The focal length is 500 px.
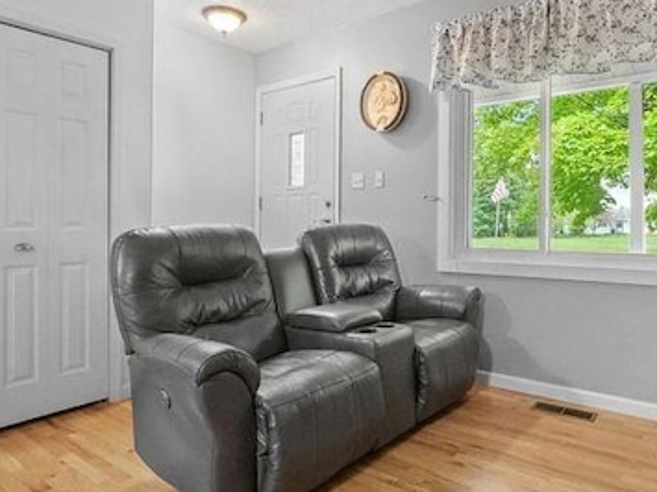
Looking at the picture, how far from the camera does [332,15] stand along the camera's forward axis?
366 centimetres

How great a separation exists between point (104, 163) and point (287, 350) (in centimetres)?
153

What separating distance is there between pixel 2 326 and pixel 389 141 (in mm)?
2467

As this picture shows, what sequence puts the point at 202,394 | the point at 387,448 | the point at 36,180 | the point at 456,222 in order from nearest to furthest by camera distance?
the point at 202,394, the point at 387,448, the point at 36,180, the point at 456,222

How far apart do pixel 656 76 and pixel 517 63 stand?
29.3 inches

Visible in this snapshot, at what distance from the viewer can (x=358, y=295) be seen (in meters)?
2.87

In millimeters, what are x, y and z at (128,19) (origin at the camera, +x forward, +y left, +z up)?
(3011, 1134, 1321)

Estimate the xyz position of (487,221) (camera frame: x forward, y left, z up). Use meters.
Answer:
(3.19, -1.06, 0.17)

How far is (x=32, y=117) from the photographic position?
2.70 m

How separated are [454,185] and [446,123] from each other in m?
0.42

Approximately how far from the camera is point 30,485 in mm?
2121

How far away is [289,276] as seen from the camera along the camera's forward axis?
104 inches

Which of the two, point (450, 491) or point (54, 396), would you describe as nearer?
point (450, 491)

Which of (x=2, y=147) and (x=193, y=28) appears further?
(x=193, y=28)

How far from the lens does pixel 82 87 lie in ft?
9.41

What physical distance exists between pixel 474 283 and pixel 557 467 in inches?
51.6

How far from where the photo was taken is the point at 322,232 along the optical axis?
2.88 m

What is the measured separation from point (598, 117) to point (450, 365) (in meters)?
1.66

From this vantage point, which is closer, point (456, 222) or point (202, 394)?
point (202, 394)

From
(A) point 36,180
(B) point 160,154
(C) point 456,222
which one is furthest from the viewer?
(B) point 160,154

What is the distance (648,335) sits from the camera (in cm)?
246

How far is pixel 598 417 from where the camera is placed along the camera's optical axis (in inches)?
99.6

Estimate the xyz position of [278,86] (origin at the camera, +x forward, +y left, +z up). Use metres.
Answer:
(4.35, 0.41, 1.39)
